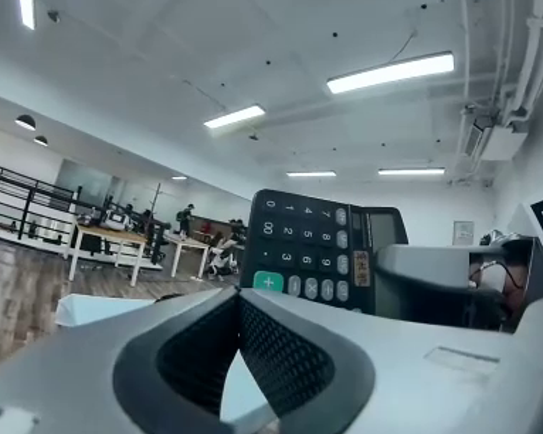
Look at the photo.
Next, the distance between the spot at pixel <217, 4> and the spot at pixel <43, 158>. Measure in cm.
752 centimetres.

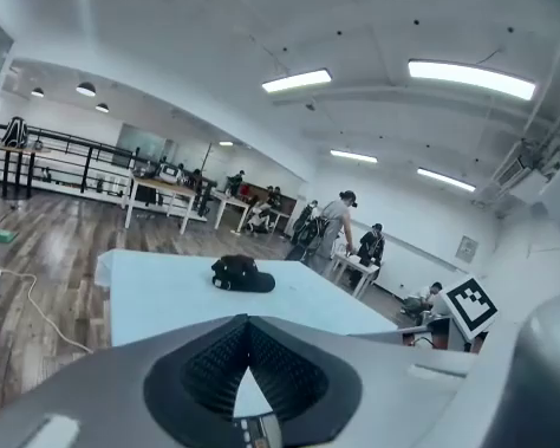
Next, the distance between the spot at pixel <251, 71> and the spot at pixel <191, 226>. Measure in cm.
346 centimetres.

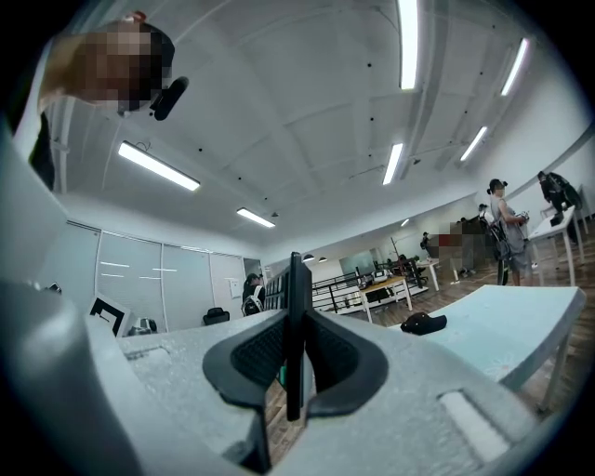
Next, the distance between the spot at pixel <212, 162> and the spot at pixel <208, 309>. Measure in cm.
291 centimetres.

